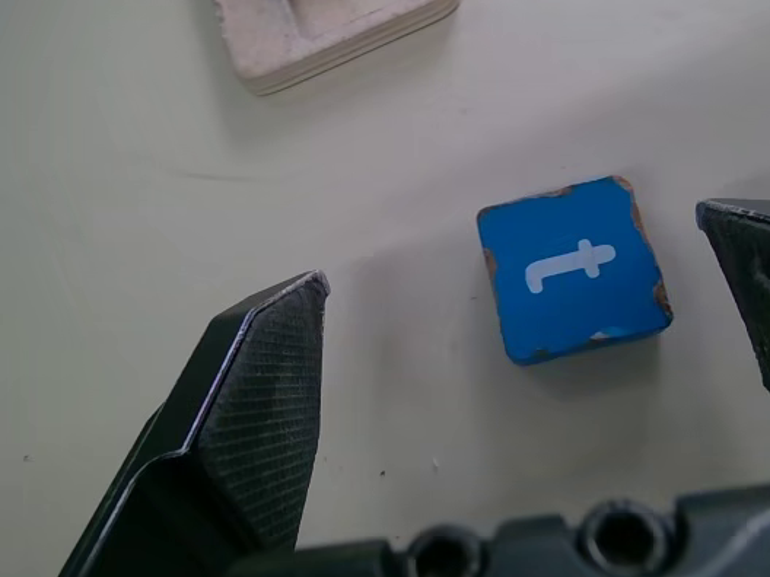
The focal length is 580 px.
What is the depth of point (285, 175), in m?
0.135
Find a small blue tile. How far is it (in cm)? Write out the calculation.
Location: (575, 276)
Opposite edges: (492, 288), (651, 251)
Size in pixels = √((651 - 492)² + (288 - 251)²) = 163 px
Actual size ≈ 2.9 cm
Depth = focal length × actual size / size in pixels = 580 × 2.9 / 163 = 10.3 cm
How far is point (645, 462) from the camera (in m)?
0.101
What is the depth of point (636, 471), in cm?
10.1
